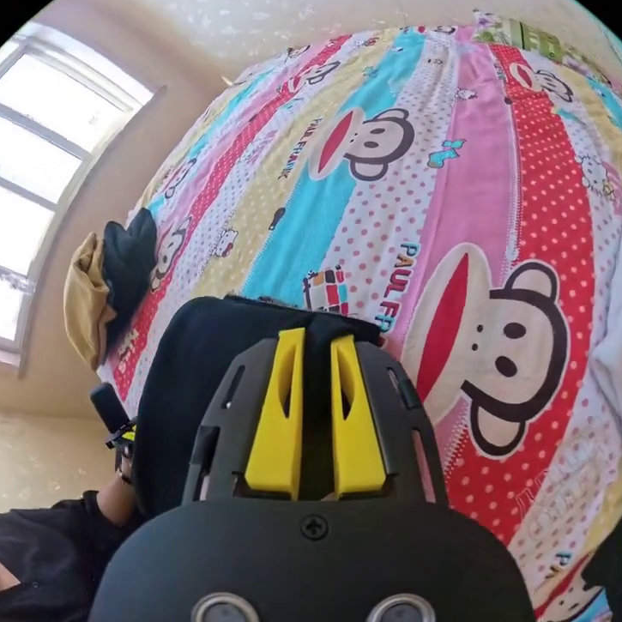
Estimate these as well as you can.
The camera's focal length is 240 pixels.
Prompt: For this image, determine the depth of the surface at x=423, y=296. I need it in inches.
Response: Somewhere near 9.6 in.

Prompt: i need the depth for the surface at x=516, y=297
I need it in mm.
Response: Around 197 mm.

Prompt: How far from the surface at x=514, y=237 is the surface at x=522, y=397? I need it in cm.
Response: Looks like 17.9 cm.

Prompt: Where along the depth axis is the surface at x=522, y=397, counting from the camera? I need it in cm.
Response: 16.4 cm.

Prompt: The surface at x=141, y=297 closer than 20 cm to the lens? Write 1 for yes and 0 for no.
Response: 0

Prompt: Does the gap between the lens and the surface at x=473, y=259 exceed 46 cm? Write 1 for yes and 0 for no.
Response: 0

